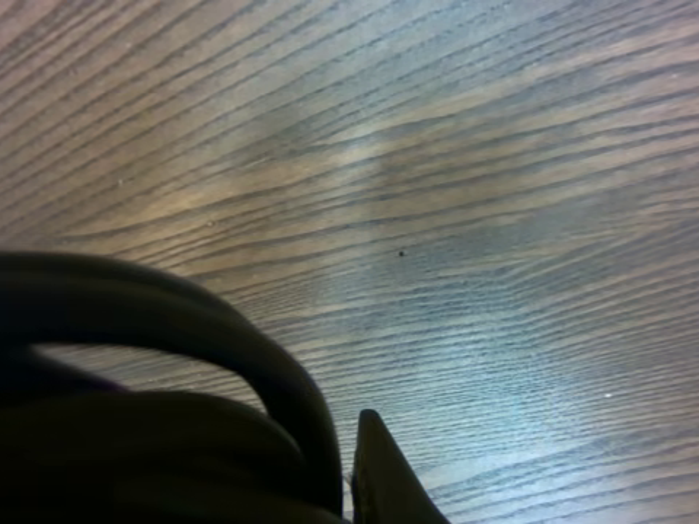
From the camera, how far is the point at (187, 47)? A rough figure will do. The camera is 19 centimetres from the point at (187, 47).
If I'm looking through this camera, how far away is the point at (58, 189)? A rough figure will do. The camera is 22 centimetres from the point at (58, 189).
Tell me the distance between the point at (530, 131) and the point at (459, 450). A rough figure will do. About 15 centimetres.
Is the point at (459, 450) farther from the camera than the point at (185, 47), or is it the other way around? Farther: the point at (459, 450)
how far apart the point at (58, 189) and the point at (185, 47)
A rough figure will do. 9 centimetres or so.
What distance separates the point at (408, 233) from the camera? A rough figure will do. Depth: 20 centimetres.
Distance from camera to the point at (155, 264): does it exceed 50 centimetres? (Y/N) N
